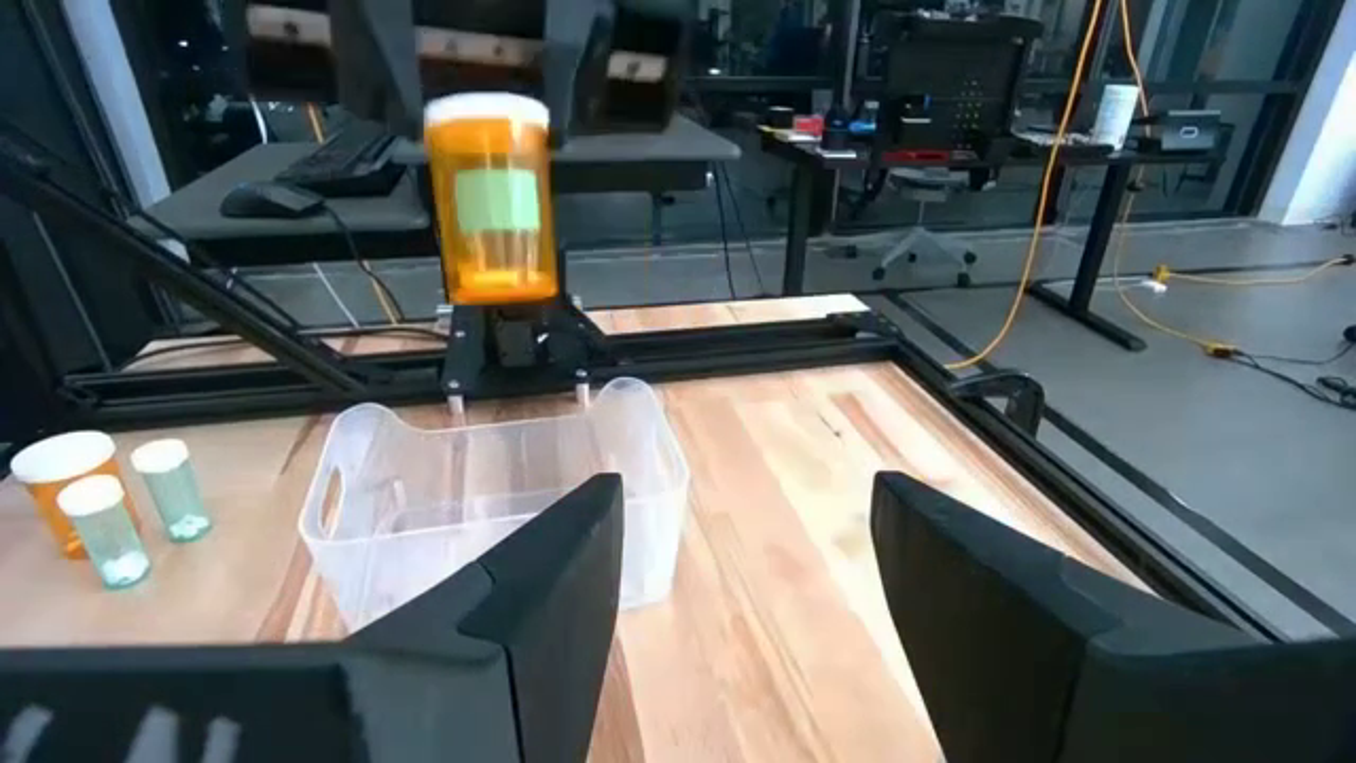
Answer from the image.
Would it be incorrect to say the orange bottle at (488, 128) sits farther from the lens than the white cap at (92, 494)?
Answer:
yes
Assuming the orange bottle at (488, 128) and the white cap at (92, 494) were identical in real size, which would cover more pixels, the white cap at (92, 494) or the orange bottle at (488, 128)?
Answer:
the orange bottle
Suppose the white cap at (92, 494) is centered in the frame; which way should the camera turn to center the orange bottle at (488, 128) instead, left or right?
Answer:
right
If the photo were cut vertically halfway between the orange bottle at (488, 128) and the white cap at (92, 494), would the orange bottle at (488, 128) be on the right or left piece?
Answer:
right
